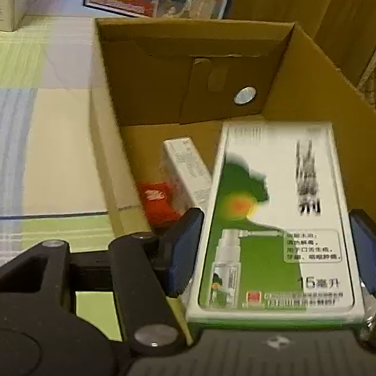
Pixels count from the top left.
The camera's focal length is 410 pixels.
<question>In this photo, does the point at column 355, row 172 lie less than 0.4 m from the point the shot was taken from? (yes/no)</question>
<answer>Yes.</answer>
<question>Which is at a greater distance from the camera, the point at column 112, row 272 or the point at column 83, row 244?</question>
<answer>point at column 83, row 244</answer>
<question>Find out if the small white carton at column 188, row 165 is farther than 0.15 m from the camera
(yes/no)</question>
<answer>Yes.</answer>
<question>Estimate the camera's range to the red packet at column 156, row 199. Use meters. Digits only.</question>
<answer>0.341</answer>
